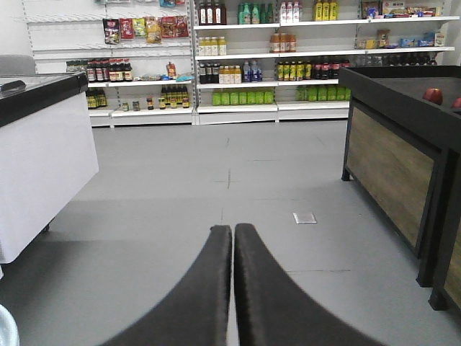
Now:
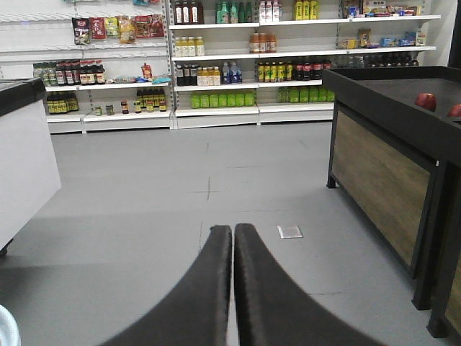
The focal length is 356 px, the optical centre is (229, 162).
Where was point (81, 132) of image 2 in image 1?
[109, 127]
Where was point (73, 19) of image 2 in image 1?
[103, 20]
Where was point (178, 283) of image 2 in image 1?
on the gripper
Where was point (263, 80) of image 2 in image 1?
[283, 79]
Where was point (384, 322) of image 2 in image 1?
[389, 296]
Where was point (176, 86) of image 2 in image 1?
[198, 84]
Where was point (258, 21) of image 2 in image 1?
[278, 21]
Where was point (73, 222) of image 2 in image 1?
[105, 205]
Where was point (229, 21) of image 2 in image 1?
[251, 21]
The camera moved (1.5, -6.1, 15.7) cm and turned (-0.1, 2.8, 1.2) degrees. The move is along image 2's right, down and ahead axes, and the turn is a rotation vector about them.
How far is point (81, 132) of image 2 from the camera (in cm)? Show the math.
In image 1: (109, 127)
Lens distortion: small
With the camera's turn undone = (109, 127) rotated by (0.1, -2.8, -1.2) degrees = (89, 128)
Shift in x = 89 − 81 = 8 px, too small to triangulate
Estimated depth ≈ 384.0 cm
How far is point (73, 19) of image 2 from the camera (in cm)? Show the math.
In image 1: (103, 20)
Lens distortion: small
With the camera's turn undone = (103, 20) rotated by (0.1, -2.8, -1.2) degrees = (80, 19)
Shift in x = 80 − 73 = 7 px, too small to triangulate
Estimated depth ≈ 373.5 cm
